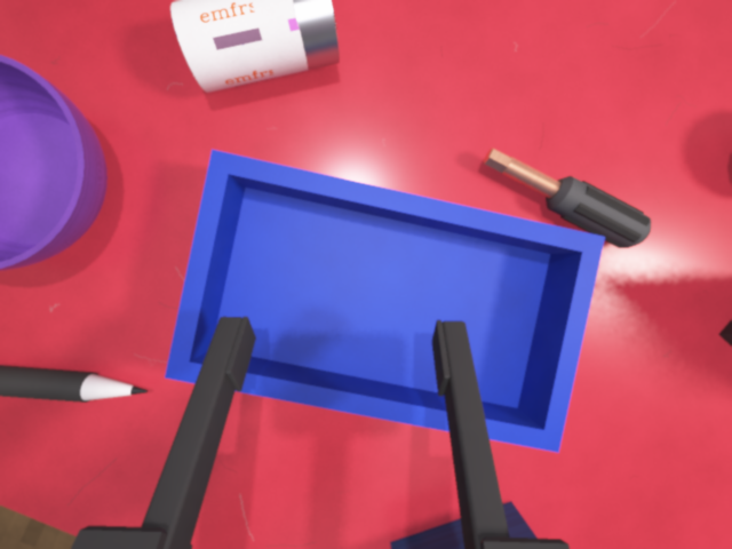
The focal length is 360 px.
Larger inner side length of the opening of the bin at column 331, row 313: 146mm
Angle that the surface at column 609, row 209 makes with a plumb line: 82°
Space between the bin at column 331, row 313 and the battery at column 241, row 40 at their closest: 32mm
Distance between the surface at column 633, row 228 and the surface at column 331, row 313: 142mm
